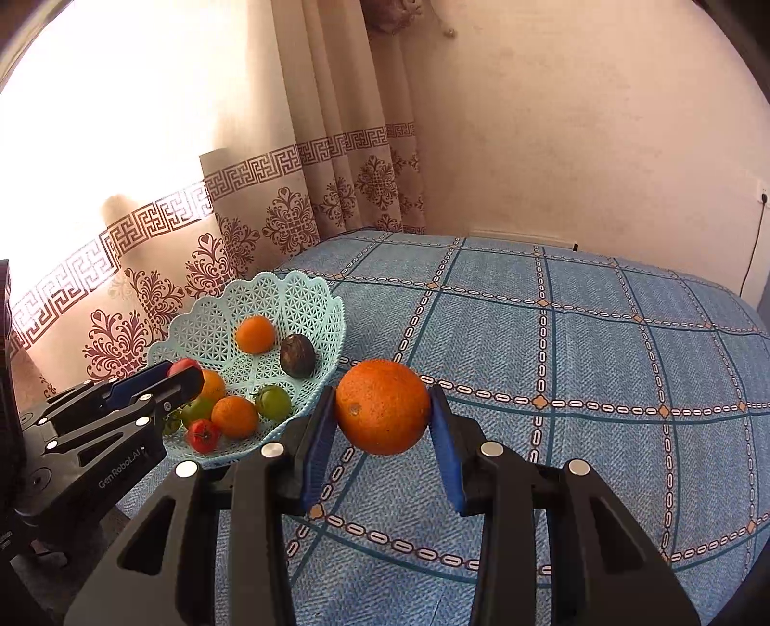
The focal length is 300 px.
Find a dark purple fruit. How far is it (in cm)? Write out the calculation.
Location: (298, 355)
Edge pixels: (297, 333), (297, 378)
Size in the image = 378 - 333 = 45 px
Physical size: about 3.8 cm
Distance from the camera = focal length * physical size / size in the image = 300 * 3.8 / 45 = 25.3 cm
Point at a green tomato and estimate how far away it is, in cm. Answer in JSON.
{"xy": [274, 403], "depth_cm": 20.9}
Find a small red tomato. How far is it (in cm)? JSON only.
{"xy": [204, 433], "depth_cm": 17.5}
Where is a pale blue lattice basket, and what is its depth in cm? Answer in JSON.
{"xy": [298, 303], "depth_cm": 29.6}
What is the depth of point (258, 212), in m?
0.488
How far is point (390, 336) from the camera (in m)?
0.282
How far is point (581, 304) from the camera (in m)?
0.282
